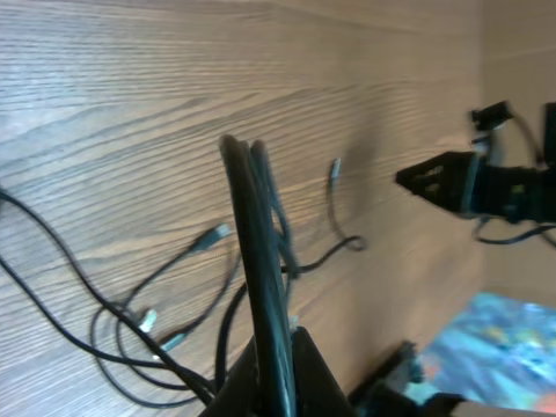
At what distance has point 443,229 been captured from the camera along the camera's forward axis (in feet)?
2.62

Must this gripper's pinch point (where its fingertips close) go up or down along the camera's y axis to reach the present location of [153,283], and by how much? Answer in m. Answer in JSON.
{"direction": "down", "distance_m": 0.040}

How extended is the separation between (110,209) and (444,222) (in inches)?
27.07

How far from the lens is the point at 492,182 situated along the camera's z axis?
404 millimetres

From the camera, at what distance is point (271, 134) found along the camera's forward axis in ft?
1.51

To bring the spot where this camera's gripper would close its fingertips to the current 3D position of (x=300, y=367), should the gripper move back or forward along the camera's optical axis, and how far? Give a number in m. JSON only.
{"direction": "back", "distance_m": 0.026}

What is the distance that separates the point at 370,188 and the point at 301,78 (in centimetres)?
21.7

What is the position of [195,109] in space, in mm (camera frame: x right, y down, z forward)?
(-85, -102, 388)

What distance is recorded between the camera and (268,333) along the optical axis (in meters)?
0.07

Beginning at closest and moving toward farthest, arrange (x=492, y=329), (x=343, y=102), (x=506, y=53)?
(x=343, y=102) → (x=506, y=53) → (x=492, y=329)

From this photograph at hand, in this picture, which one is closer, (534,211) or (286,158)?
(534,211)

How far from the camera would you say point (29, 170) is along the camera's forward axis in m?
0.30

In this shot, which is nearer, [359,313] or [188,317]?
[188,317]

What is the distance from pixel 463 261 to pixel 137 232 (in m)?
0.80

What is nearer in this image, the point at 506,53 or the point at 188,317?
the point at 188,317

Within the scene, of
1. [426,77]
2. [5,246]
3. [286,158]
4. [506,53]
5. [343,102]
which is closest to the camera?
[5,246]

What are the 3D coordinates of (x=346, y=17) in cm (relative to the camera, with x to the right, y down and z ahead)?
(9.9, -27.3, 53.5)

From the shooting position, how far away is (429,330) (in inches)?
31.32

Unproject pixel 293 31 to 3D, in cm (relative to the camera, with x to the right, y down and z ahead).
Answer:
(2.0, -22.1, 47.0)

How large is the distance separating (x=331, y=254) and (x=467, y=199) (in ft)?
0.70

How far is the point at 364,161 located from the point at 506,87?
0.52 meters

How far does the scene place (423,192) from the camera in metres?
0.45

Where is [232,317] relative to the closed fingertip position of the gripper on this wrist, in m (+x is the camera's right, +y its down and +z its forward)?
(-0.055, 0.094, 0.347)

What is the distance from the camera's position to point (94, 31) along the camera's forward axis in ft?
1.05

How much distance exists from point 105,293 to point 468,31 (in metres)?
0.88

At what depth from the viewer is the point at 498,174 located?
15.85 inches

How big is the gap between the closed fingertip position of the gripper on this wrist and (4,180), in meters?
0.29
